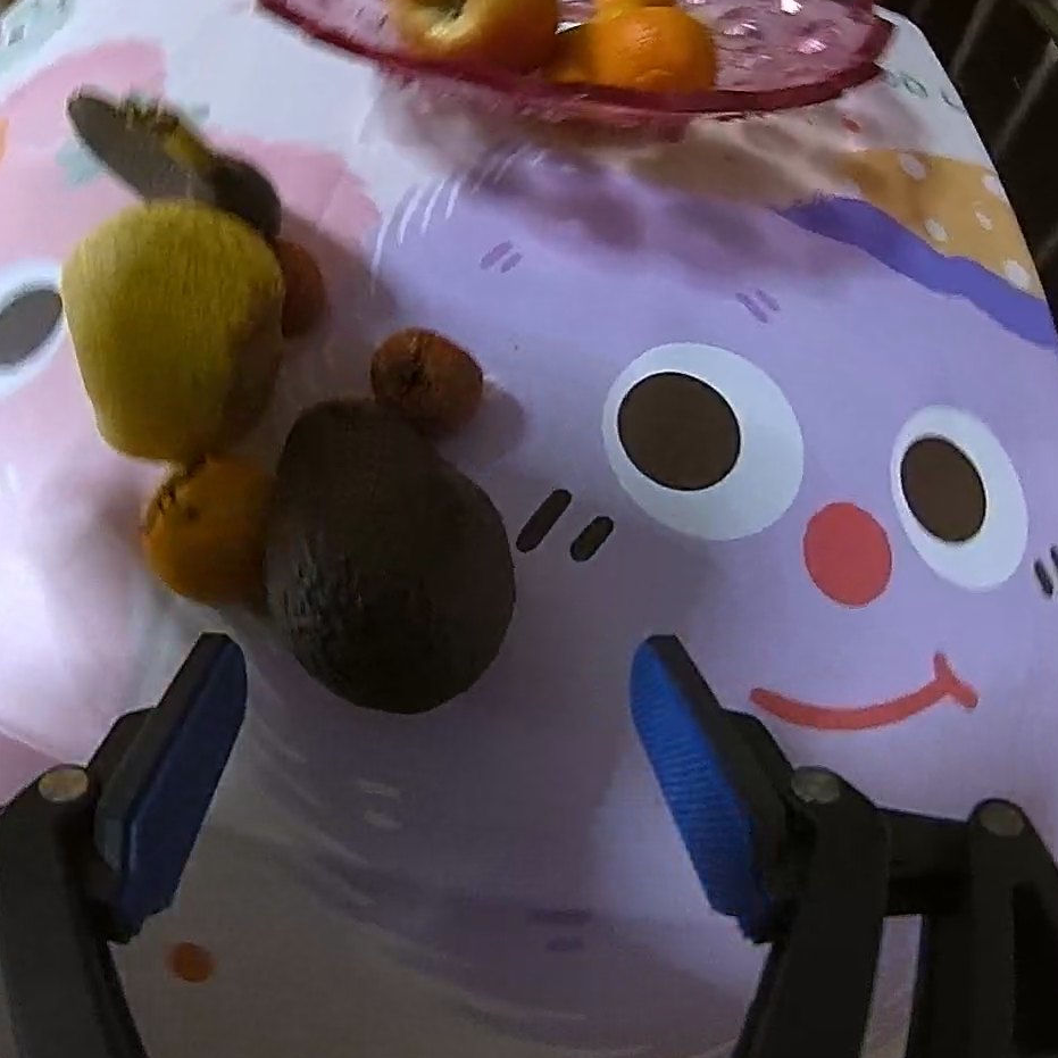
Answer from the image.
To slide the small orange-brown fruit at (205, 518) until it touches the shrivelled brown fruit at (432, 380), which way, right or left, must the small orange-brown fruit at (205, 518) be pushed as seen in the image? right
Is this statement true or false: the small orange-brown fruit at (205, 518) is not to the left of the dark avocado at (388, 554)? false
